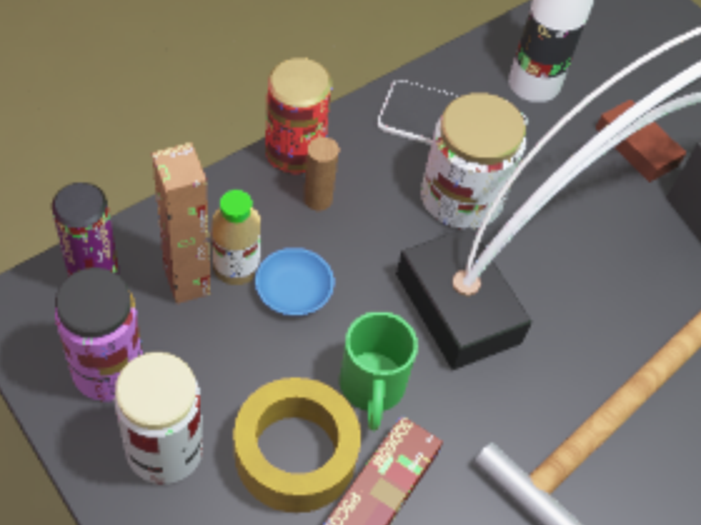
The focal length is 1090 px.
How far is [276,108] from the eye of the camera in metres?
1.130

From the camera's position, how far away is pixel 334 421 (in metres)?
1.013

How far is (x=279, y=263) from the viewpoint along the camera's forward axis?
1140mm

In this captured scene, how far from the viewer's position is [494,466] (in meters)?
1.026

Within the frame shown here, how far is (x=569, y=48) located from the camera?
123.4 cm

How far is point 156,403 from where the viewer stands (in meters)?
0.904

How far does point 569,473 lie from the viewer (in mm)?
1037

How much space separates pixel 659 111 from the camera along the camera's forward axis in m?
1.025

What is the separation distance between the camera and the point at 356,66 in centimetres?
211.6
